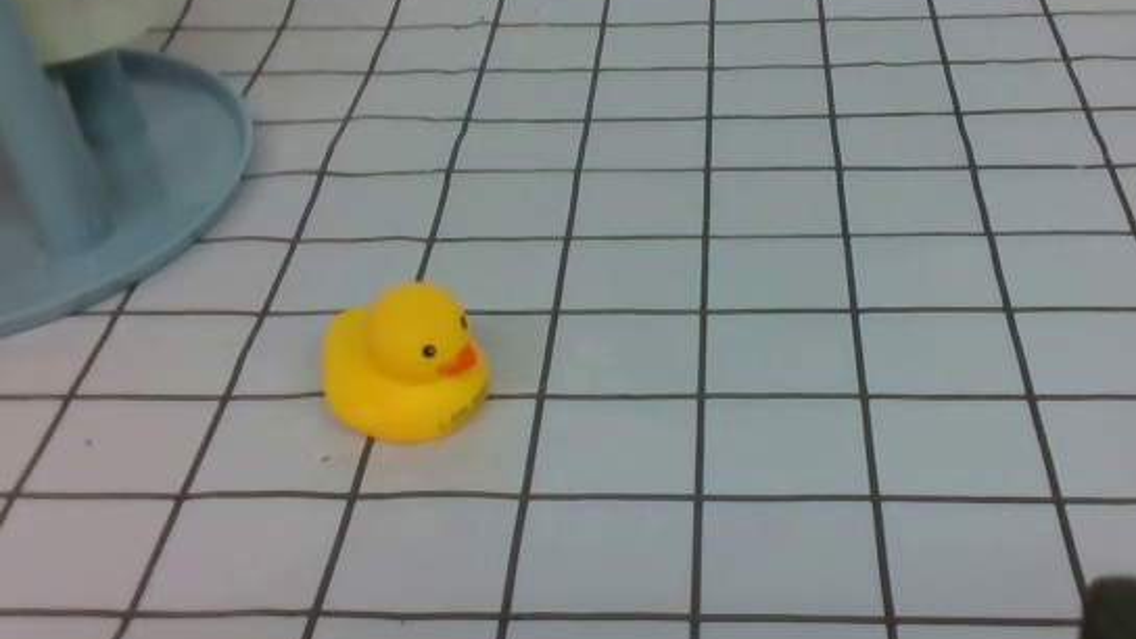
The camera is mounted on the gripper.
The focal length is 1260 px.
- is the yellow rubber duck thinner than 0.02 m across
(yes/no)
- no
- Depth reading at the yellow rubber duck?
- approximately 0.295 m
